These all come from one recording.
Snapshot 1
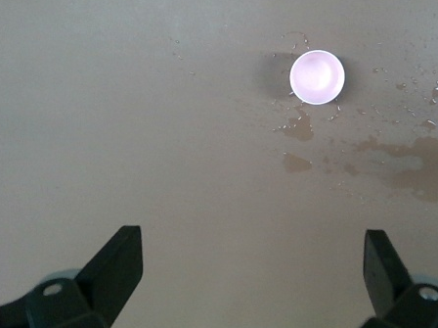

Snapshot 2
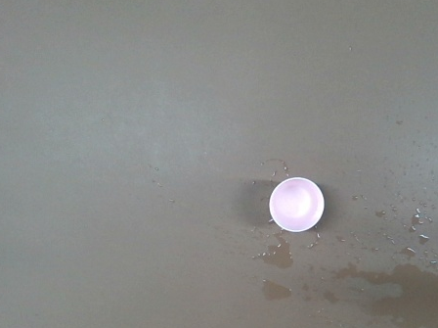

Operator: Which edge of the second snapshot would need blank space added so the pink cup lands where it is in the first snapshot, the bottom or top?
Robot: Bottom
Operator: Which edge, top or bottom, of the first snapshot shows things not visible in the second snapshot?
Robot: Bottom
